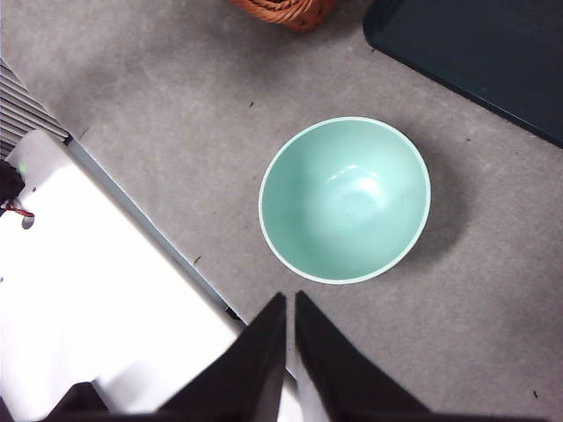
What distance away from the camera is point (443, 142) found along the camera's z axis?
312mm

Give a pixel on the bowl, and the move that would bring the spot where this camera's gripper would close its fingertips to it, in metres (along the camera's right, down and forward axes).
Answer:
(345,200), offset (0.046, -0.038, 0.201)

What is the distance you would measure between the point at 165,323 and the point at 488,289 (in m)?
0.264

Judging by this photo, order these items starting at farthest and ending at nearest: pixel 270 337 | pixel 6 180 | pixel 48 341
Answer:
pixel 6 180 > pixel 48 341 > pixel 270 337

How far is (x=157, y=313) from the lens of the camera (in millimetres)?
361

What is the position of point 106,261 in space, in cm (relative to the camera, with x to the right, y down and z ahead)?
(-18.0, 5.1, 39.6)

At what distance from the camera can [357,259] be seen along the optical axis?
0.963 feet

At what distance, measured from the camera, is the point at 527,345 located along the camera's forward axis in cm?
25.9

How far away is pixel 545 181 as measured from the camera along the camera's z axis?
28.0 centimetres

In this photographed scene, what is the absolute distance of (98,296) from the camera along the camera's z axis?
388mm

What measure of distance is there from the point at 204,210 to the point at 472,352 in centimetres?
24.8

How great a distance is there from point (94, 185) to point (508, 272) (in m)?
0.399

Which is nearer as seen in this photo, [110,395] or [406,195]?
[406,195]

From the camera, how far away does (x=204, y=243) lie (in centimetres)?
36.3

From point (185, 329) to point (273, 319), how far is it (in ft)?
0.893

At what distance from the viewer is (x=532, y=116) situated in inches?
11.38

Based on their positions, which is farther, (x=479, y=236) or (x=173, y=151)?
(x=173, y=151)

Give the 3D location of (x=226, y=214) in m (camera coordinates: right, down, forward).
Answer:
(-0.057, 0.005, 0.364)
